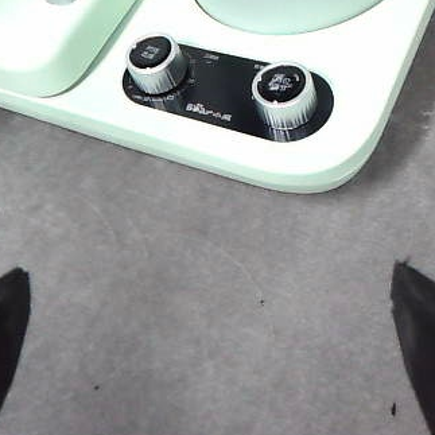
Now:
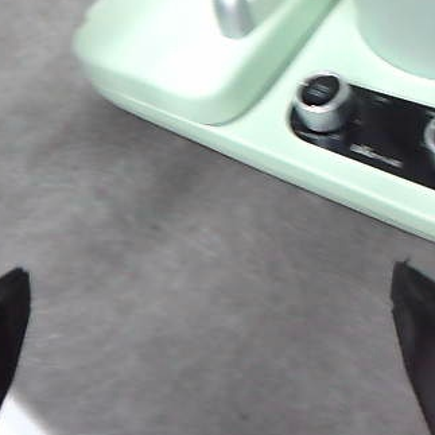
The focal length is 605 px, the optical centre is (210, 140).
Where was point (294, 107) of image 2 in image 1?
[127, 71]
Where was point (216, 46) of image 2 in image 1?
[42, 15]
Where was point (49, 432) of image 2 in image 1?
out of view
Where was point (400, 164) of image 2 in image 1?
[232, 118]
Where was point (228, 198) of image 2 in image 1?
[72, 172]
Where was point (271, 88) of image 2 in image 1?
[104, 54]
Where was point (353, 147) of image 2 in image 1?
[187, 106]
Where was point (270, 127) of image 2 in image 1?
[105, 94]
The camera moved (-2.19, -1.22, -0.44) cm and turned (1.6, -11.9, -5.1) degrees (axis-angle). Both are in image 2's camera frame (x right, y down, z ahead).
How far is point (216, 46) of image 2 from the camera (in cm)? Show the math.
Match in image 1: (42, 15)
Lens distortion: small
With the camera's turn undone = (42, 15) rotated by (-1.6, 11.9, 5.1) degrees = (183, 28)
Parallax in x = 183 - 216 = -33 px
Pixels from centre = 183 - 210 = -27 px
Depth = (focal length × move right - pixels from centre × move ahead) / parallax = (605 × (-2.19) - (-27) × (-0.44)) / (-33) = (-1324.95 - 11.88) / (-33) = -1336.83 / (-33) = 40.5 cm
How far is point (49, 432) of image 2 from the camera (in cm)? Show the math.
Match in image 1: out of view, so can't triangulate
Estimated depth ≈ 36.9 cm
